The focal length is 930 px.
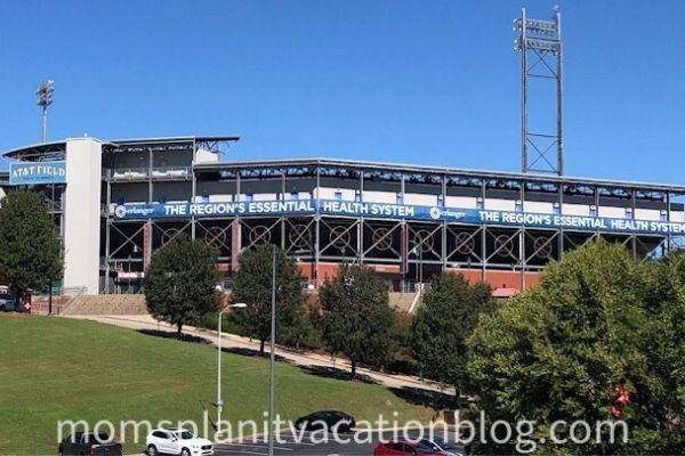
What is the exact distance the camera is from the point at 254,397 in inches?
2114

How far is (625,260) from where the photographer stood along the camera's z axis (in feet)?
71.8

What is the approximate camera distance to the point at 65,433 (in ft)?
141

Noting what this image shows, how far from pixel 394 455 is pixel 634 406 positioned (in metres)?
19.1

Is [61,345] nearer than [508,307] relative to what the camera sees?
No

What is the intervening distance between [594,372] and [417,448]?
746 inches

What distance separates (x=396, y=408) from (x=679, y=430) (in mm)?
38975

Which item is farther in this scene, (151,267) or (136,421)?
(151,267)

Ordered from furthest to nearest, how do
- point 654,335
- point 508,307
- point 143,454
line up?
point 143,454, point 508,307, point 654,335

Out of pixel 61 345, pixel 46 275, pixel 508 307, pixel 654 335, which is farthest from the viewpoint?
pixel 46 275

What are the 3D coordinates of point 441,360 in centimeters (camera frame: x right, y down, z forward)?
(649, 875, 6144)

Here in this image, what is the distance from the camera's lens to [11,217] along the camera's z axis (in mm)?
76750

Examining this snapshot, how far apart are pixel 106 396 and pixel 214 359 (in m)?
12.9

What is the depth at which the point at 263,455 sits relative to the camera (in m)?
40.6

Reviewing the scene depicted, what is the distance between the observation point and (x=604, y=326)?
67.2ft

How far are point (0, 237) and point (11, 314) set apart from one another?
6.27 meters

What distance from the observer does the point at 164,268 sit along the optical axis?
235 ft

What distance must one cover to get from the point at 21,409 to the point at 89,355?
1519 cm

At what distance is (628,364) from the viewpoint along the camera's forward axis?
19969 millimetres

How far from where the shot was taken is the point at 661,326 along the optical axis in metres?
20.1

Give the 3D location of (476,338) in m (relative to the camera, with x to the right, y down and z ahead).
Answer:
(3.42, 2.81, 23.81)

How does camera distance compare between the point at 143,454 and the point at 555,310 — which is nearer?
the point at 555,310

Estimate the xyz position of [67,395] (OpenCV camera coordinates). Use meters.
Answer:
(-14.75, 8.99, 50.19)
